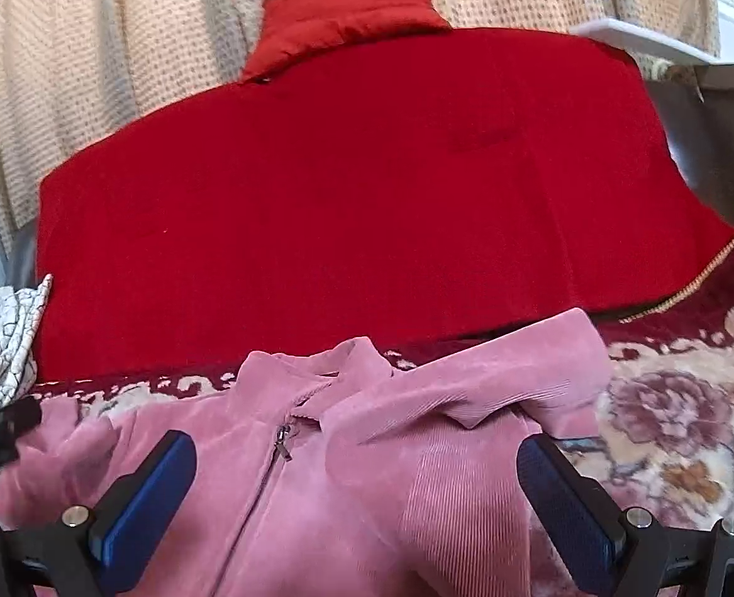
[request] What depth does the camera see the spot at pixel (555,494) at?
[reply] Roughly 8.2 centimetres.
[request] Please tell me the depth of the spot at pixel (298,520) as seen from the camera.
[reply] Roughly 21.8 centimetres.
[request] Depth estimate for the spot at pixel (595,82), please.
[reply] Roughly 51.9 centimetres.
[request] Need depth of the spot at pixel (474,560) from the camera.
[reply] Roughly 14.9 centimetres.
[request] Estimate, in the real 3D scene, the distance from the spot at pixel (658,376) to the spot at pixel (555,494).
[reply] Roughly 33.4 centimetres.
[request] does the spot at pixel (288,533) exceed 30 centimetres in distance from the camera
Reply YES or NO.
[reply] NO.
